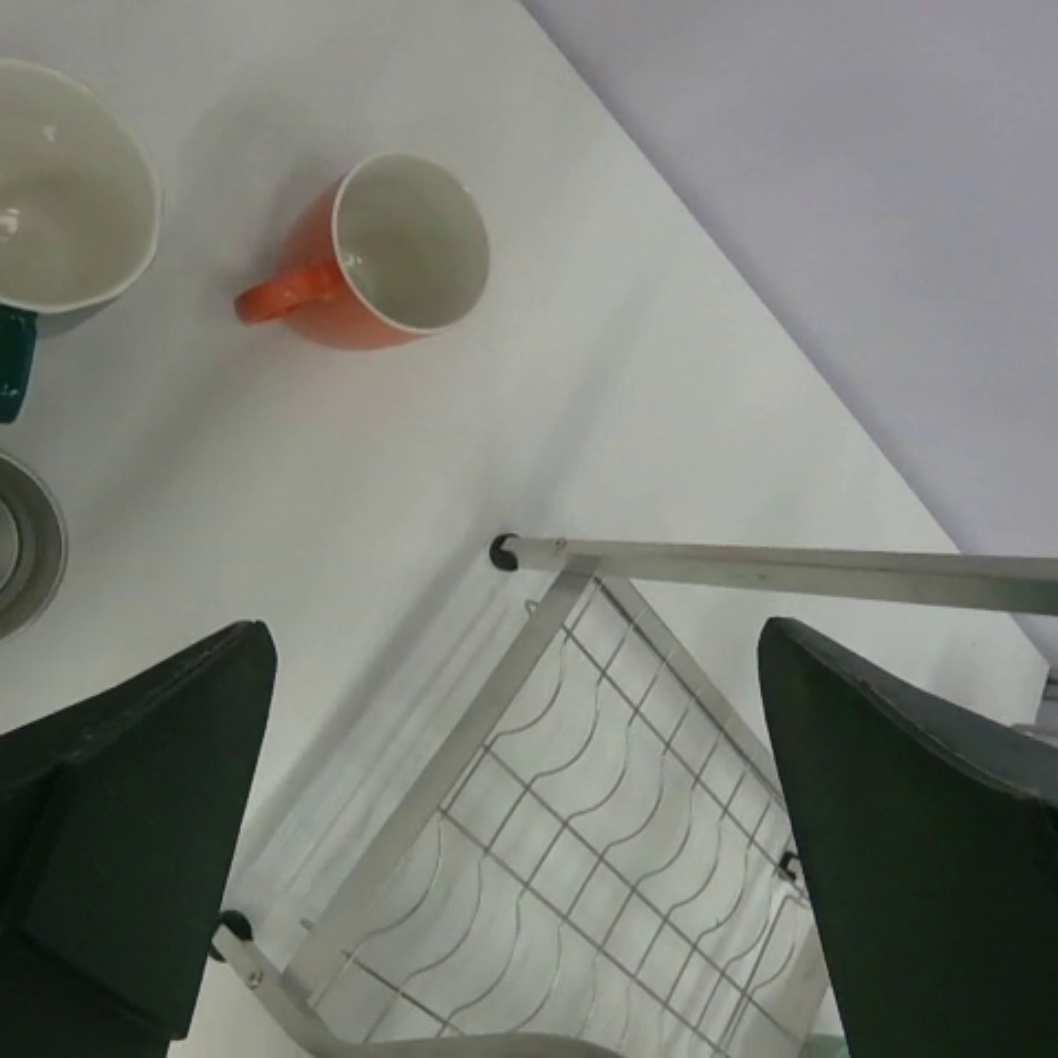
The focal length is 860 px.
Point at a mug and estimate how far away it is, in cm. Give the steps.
Position in the image: (386, 263)
Endpoints: (310, 338), (463, 185)
Span in the image = √((463 − 310)² + (338 − 185)²) = 216 px
True span ≈ 10.8 cm
Depth = focal length × true span / span in the image = 860 × 10.8 / 216 = 43.0 cm
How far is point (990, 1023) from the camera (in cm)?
7.7
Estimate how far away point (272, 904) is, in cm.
44.8
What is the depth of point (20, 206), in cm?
37.0
